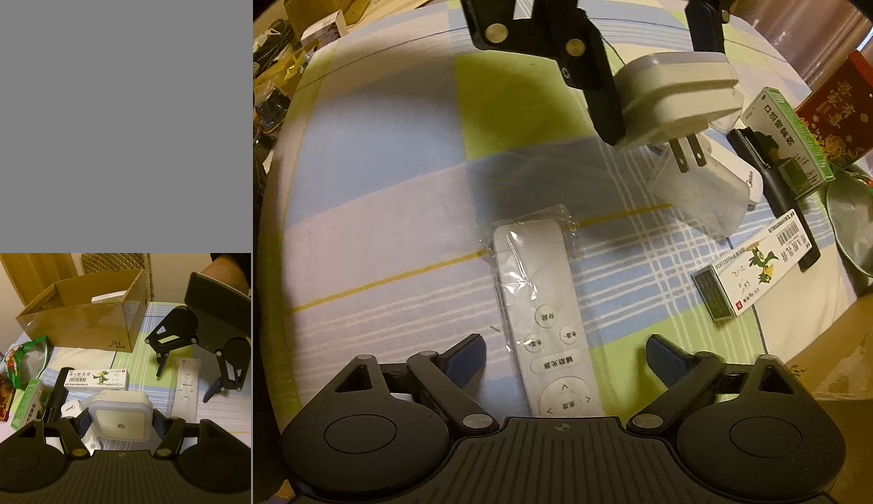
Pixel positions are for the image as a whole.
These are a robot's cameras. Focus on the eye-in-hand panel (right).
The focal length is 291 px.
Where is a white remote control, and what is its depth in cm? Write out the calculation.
Pixel: (545, 330)
Edge pixels: (509, 330), (580, 314)
Size in the image = √((580 - 509)² + (330 - 314)²) = 73 px
Physical size ≈ 3.7 cm
Distance from the camera = focal length · physical size / size in the image = 291 · 3.7 / 73 = 14.7 cm
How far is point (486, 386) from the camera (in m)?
0.143
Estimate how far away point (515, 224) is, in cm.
14.7
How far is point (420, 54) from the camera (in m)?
0.209
